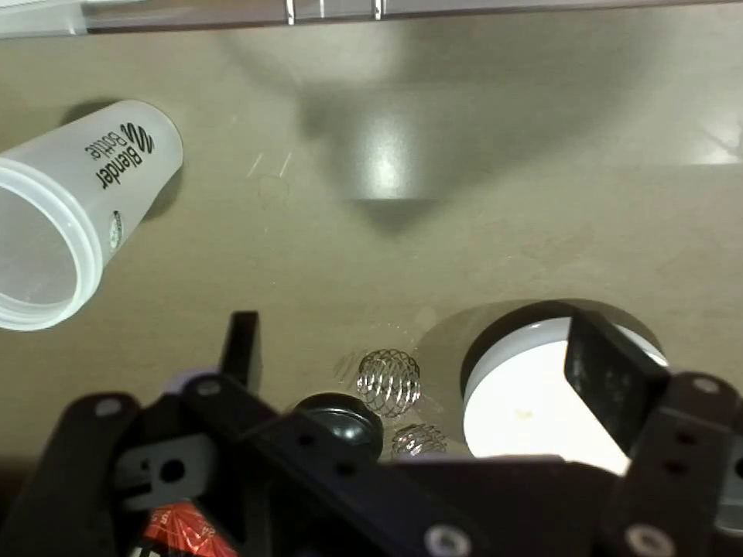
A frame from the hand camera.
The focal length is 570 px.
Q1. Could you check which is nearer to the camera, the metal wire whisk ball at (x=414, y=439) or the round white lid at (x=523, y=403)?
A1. The round white lid

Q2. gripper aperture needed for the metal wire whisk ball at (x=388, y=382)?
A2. 2.3 inches

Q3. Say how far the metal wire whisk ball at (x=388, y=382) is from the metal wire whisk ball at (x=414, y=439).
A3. 3.1 inches

